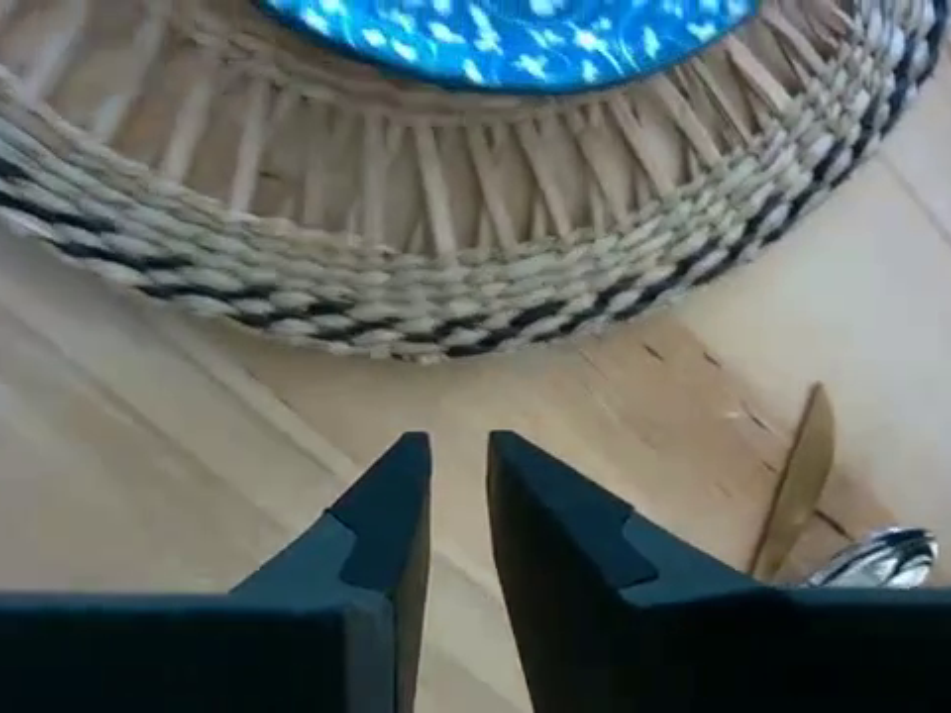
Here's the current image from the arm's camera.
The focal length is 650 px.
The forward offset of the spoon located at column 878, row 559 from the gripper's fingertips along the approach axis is 8.0 cm.
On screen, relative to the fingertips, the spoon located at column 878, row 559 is lower.
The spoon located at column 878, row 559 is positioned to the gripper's right.
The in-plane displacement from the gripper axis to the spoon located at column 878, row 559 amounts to 14.3 cm to the right and 8.2 cm down.
